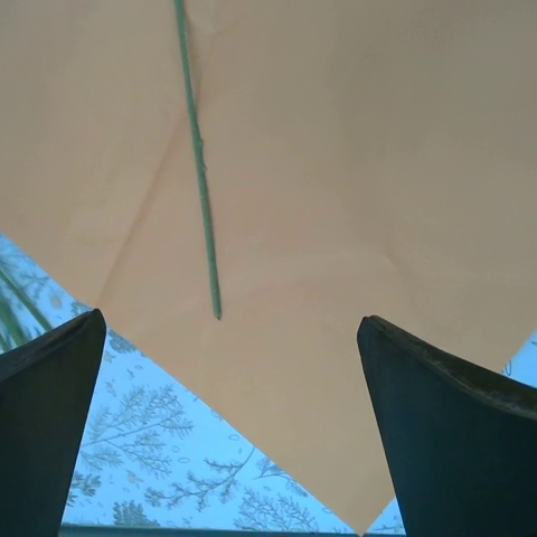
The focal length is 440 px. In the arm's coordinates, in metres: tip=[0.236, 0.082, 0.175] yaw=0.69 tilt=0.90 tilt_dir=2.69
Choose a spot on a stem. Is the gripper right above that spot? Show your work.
Stem: pixel (216, 308)
Where the gripper would land: (347, 279)
Offset right in the image ≈ -0.099 m
Offset up in the image ≈ -0.027 m
Image right, in the arm's axes = (cos(yaw), sin(yaw)) = (cos(0.69), sin(0.69)) = (0.771, 0.637)
Image up, in the arm's axes = (-sin(yaw), cos(yaw)) = (-0.637, 0.771)
Move = offset right · image right + offset up · image up = -0.099 · (0.771, 0.637) + (-0.027) · (-0.637, 0.771) = (-0.059, -0.084) m
Goal = tip + move = (0.236, 0.082) + (-0.059, -0.084) = (0.177, -0.002) m
Length of the move = √((-0.059)² + (-0.084)²) = 0.103 m
Lined up (within 0.02 m)? 0.103 ≥ 0.02, so no
